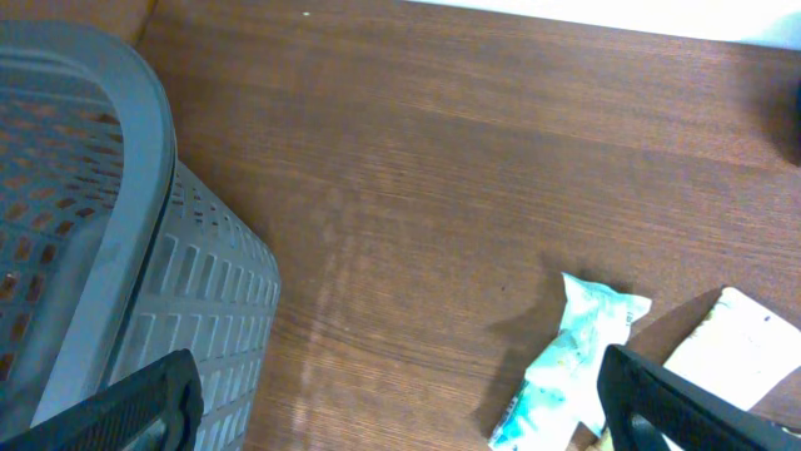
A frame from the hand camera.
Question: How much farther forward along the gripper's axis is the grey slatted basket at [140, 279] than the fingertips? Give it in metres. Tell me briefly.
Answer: 0.058 meters in the pointing direction.

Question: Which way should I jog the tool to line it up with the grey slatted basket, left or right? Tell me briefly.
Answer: I'm going with left.

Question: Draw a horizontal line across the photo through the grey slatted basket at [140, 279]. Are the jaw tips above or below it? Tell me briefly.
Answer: In the photo, the jaw tips are below the grey slatted basket at [140, 279].

